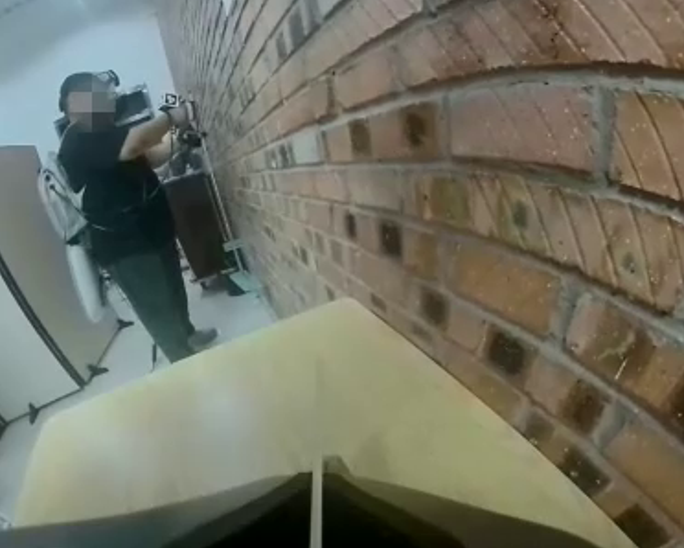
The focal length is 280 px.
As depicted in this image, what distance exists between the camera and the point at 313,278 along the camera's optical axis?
69.4cm

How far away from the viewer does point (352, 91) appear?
30.8cm

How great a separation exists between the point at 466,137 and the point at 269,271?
113.9 cm

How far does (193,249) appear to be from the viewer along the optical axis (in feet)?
7.609

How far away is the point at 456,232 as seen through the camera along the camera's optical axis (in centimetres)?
24.6

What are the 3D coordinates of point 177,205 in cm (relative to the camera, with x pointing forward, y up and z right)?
(217.5, 63.9, -137.7)

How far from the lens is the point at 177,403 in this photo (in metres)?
0.308

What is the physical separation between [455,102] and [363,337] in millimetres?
303

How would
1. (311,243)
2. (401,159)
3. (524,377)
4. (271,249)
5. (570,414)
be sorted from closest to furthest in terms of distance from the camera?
1. (570,414)
2. (524,377)
3. (401,159)
4. (311,243)
5. (271,249)

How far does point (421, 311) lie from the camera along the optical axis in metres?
0.327

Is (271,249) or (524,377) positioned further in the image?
(271,249)

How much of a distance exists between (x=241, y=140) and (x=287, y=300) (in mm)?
614

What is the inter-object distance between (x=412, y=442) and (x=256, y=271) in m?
1.609

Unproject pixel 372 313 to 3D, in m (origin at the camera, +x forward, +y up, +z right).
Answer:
(0.451, -0.064, 0.050)

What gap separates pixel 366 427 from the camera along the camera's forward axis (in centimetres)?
25.5

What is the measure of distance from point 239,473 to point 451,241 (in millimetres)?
305

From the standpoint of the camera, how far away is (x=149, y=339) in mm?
1891

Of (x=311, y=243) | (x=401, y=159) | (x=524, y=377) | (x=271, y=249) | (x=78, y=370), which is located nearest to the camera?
(x=524, y=377)

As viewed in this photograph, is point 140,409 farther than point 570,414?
Yes

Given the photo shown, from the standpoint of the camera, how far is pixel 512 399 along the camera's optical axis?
224 millimetres

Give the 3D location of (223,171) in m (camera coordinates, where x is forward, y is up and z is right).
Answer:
(1.552, 0.618, -0.676)

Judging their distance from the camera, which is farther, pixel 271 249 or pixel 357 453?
pixel 271 249

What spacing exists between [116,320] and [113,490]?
2649 mm
